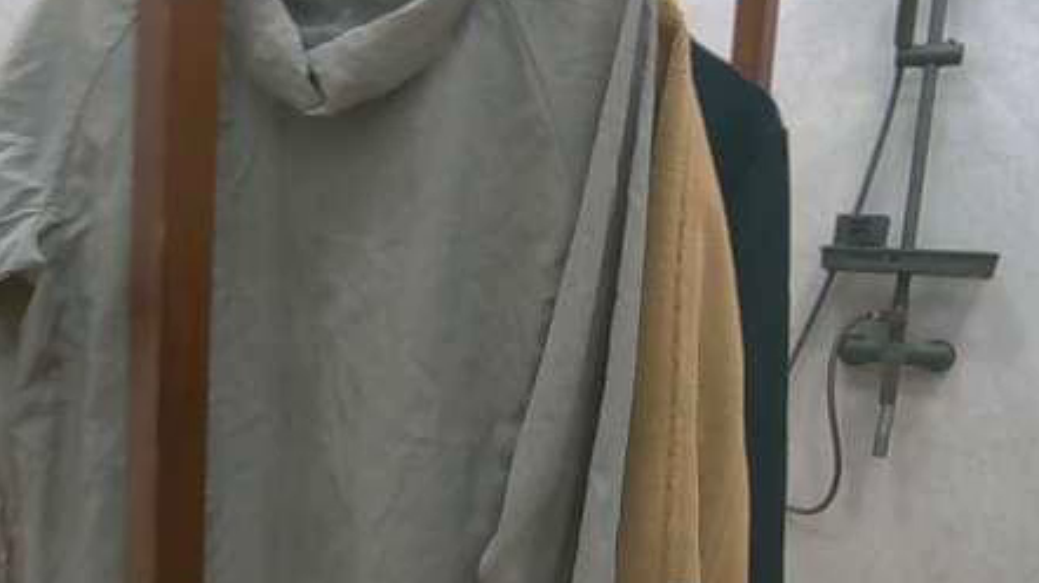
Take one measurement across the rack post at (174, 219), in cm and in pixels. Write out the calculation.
Physical size ≈ 4.5 cm
Edges: (133, 218), (210, 220)
Apparent size = √((210 - 133)² + (220 - 218)²) = 77 px
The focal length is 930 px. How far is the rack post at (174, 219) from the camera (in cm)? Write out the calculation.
Depth = focal length × physical size / apparent size = 930 × 4.5 / 77 = 54.4 cm
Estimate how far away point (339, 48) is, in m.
0.504
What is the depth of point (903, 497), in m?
1.753
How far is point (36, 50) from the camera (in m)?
0.593
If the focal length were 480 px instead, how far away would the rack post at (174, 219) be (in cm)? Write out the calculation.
Depth = focal length × physical size / apparent size = 480 × 4.5 / 77 = 28.1 cm
